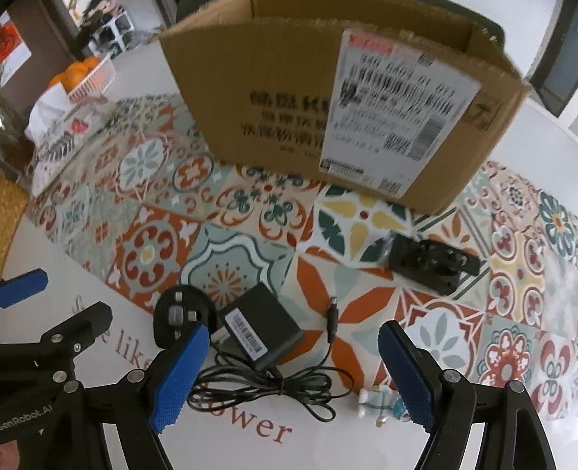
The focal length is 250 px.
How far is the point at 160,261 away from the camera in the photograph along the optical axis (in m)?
0.222

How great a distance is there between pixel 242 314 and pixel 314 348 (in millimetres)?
62

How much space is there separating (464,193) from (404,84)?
0.550ft

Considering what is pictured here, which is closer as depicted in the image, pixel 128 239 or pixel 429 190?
pixel 429 190

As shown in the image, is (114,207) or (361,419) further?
(114,207)

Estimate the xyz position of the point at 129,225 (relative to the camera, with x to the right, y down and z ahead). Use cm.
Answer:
(-18.0, -1.4, 24.5)

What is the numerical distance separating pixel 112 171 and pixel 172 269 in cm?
19.9

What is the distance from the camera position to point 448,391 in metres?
0.058

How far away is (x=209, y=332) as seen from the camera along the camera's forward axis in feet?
0.568

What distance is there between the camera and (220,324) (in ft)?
0.598

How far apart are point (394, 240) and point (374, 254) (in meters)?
0.025

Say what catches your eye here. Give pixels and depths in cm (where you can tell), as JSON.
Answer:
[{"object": "open cardboard box", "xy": [331, 97], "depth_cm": 13.9}, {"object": "round black plug", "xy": [179, 315], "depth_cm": 17.3}, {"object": "black power adapter", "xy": [259, 327], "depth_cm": 16.0}, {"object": "tangled cable", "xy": [273, 388]}]

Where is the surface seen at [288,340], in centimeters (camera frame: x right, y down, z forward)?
(0.0, 6.9, 15.6)

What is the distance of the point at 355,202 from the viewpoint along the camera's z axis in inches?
8.84

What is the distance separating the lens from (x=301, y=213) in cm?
22.6

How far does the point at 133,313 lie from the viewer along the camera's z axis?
0.204m

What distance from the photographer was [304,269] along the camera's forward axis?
205 mm
